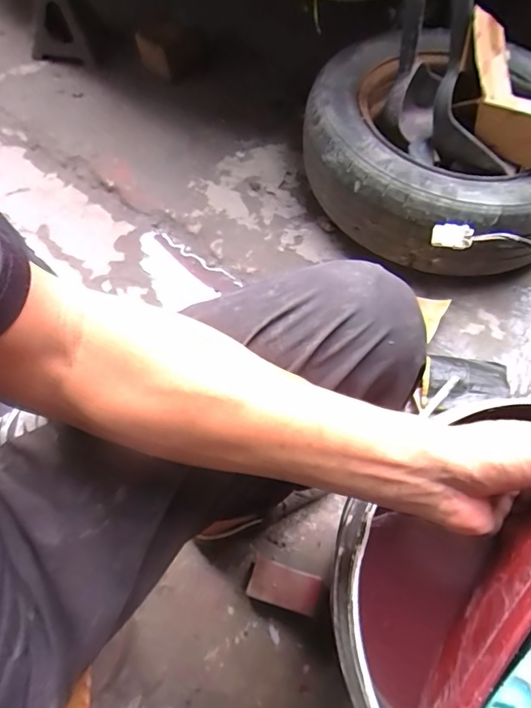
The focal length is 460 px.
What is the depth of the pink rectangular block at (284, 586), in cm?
64.0
